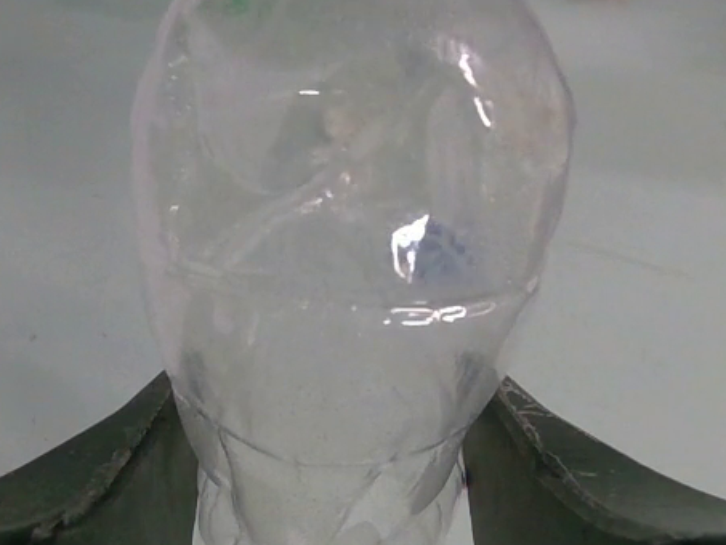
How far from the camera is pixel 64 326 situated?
43.4cm

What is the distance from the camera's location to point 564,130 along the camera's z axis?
0.38 metres

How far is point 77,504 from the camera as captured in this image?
7.3cm

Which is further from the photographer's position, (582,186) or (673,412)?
(582,186)

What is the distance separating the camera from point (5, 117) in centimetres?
54.6

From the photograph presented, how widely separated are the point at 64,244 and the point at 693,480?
399mm

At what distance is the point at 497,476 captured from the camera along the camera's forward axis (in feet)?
0.37

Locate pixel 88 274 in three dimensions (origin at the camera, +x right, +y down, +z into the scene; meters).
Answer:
(-0.179, 0.002, 0.446)

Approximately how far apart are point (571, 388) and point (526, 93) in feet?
0.56

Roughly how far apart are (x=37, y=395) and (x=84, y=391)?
1.38 inches

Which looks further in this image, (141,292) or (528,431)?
(141,292)

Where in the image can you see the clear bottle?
(354, 223)

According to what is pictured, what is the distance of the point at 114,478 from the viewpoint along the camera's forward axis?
82mm

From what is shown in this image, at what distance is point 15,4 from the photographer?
0.61m

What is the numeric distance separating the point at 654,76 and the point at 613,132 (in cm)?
4.0

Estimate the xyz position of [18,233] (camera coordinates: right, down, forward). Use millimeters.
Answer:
(-245, -28, 485)

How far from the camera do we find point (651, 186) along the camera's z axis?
349mm

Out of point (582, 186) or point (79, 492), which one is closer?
point (79, 492)
